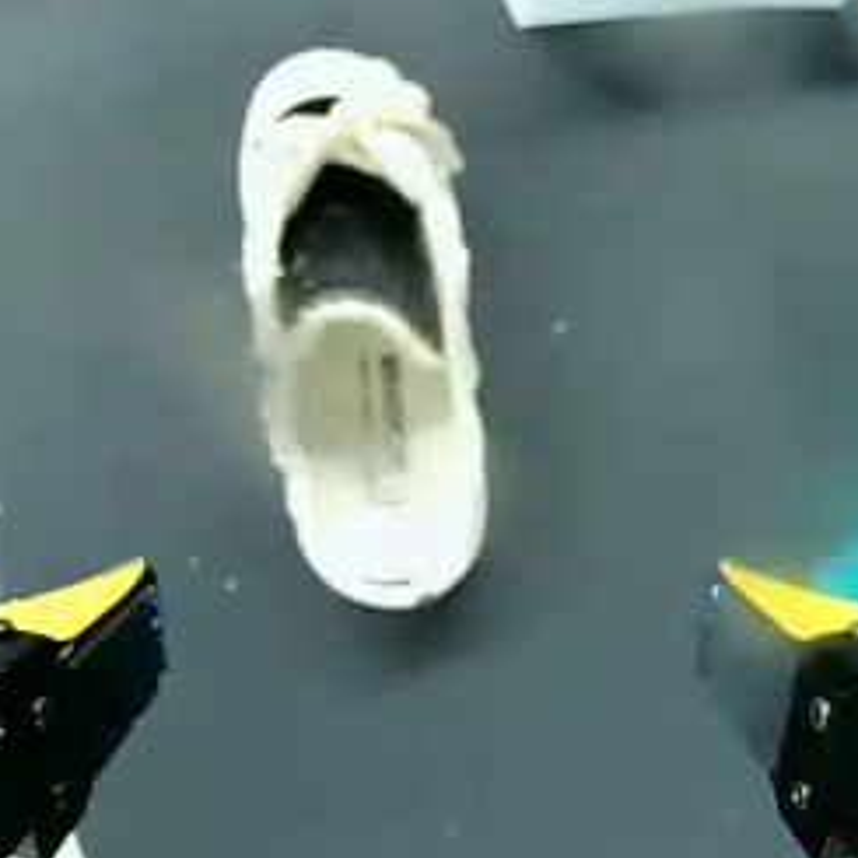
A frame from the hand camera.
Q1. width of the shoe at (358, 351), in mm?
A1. approx. 78 mm

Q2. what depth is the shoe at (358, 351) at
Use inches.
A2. approx. 12.1 in

